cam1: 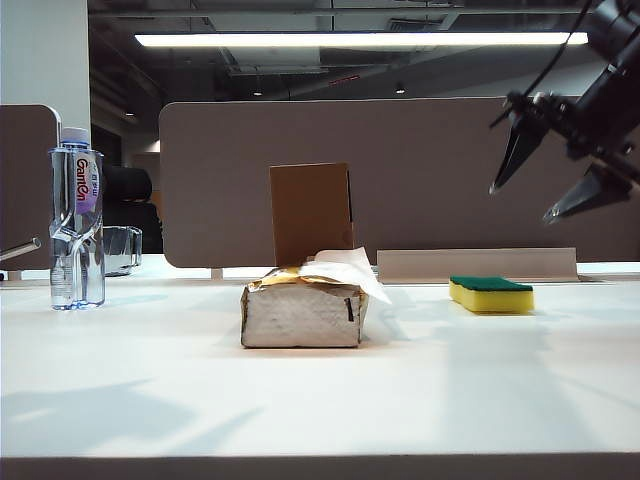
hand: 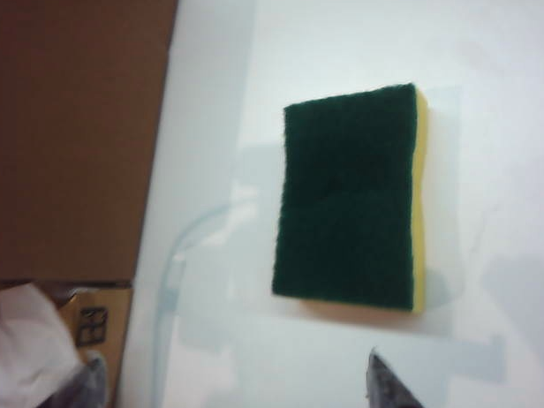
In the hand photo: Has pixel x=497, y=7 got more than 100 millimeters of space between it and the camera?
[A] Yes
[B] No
A
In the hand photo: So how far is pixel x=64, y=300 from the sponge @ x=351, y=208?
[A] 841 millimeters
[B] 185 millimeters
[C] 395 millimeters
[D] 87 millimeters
B
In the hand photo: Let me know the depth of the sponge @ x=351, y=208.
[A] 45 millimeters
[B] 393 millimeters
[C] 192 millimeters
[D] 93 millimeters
C
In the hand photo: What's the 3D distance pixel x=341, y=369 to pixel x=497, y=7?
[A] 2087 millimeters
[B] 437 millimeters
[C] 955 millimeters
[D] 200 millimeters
D
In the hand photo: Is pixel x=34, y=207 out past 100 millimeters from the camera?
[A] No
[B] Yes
B
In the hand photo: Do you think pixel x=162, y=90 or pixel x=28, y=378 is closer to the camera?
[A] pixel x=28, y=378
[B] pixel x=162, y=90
A
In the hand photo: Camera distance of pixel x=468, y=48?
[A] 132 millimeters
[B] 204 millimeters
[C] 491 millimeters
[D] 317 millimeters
B
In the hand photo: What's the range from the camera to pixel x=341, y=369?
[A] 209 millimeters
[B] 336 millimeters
A
